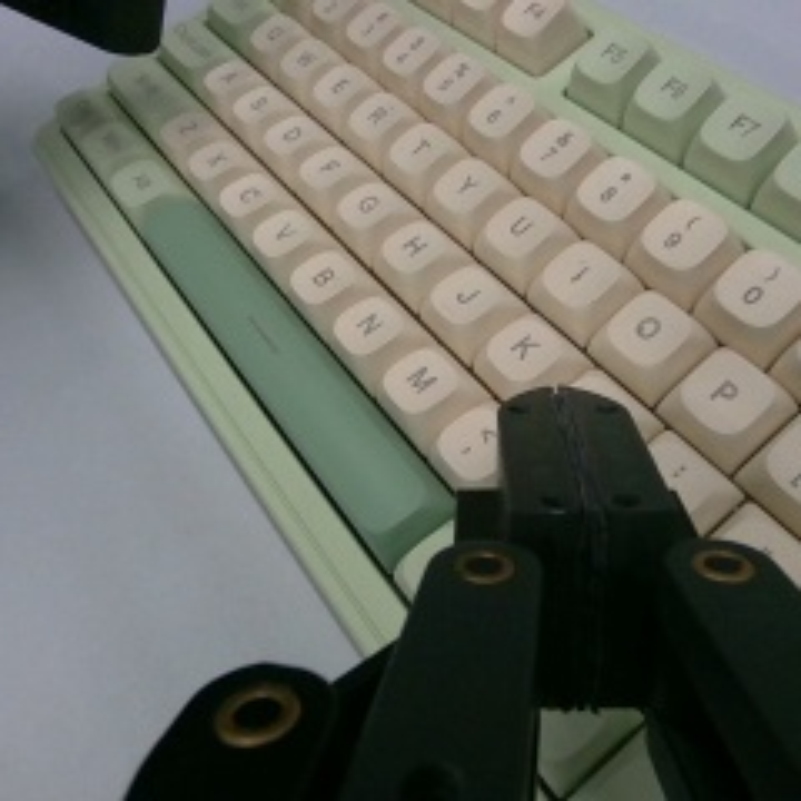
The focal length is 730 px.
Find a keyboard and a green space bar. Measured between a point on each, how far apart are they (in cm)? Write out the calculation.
Keyboard: pixel (432, 205), depth ≈ 16.8 cm
Green space bar: pixel (388, 492), depth ≈ 13.3 cm
Gap in the image plane ≈ 6.2 cm
Depth gap = 16.8 - 13.3 = 3.5 cm
Distance = sqrt(gap in the image plane^2 + depth gap^2) = sqrt(6.2^2 + 3.5^2) = 7.1 cm
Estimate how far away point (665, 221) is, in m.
0.143
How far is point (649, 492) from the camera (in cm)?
7.8
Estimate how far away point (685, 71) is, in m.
0.157
